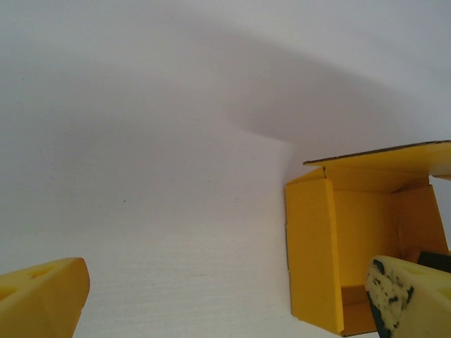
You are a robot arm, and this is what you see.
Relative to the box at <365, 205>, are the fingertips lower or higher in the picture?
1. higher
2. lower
2
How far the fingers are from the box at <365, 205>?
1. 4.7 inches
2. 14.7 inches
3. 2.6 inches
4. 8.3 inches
4
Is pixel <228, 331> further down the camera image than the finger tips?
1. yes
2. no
1
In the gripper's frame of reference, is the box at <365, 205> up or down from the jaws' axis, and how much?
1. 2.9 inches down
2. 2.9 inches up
1
